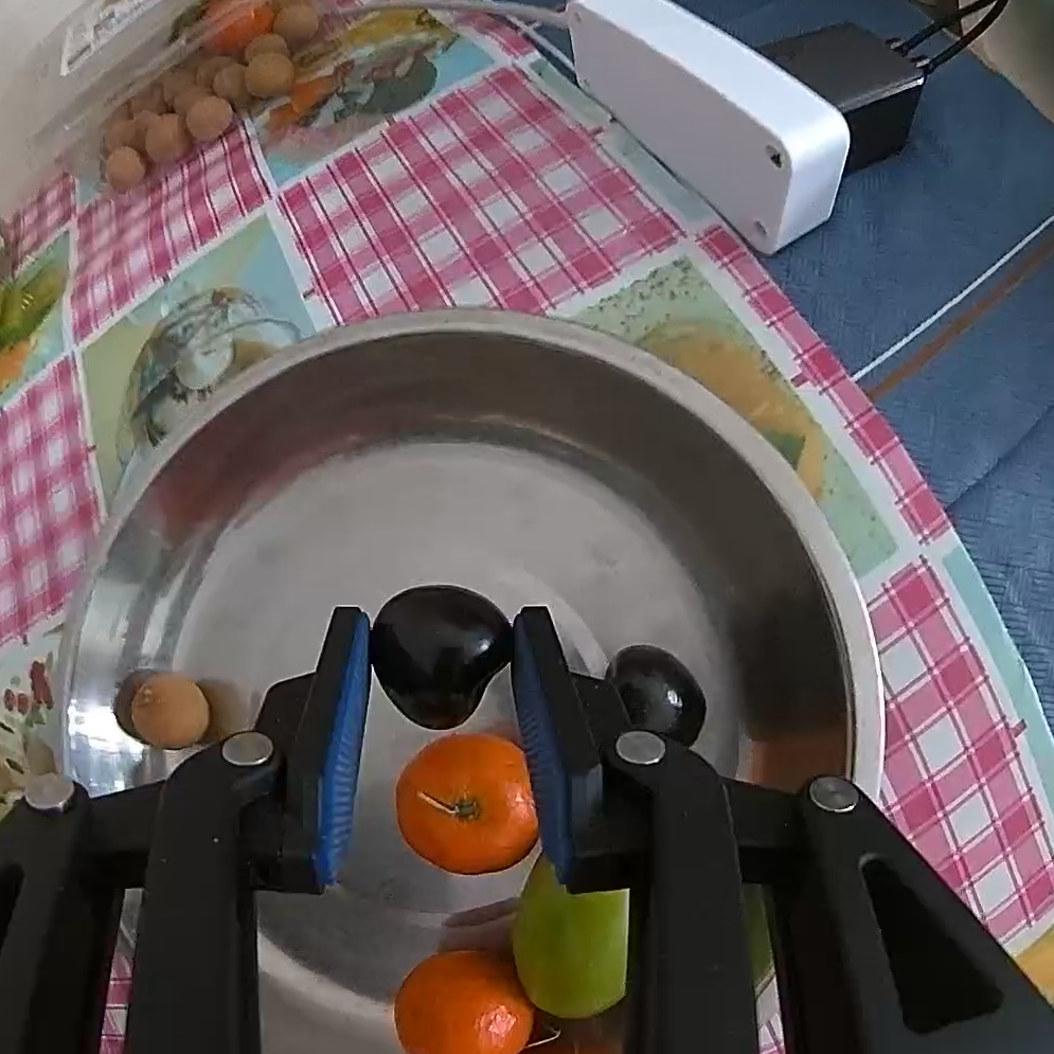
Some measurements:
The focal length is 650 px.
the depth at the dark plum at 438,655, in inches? 4.6 in
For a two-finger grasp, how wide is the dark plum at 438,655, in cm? 2.5 cm
